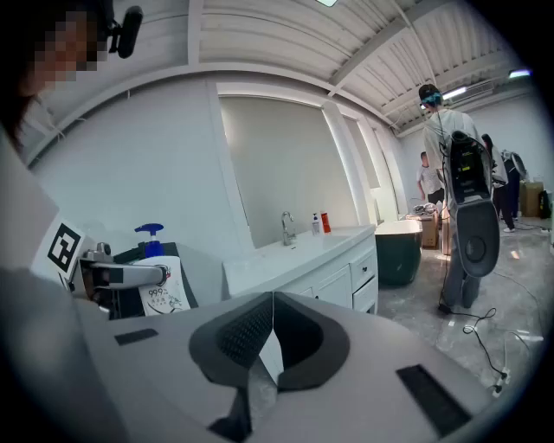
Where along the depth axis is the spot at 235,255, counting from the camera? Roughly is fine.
I'd say 89 centimetres.
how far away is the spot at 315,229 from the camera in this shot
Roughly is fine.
Around 113 centimetres.
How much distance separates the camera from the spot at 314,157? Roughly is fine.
Around 147 centimetres.
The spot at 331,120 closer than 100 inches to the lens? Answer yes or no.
Yes.
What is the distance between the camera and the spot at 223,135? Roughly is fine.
Roughly 89 centimetres.
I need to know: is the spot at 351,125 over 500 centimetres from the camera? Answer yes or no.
No.
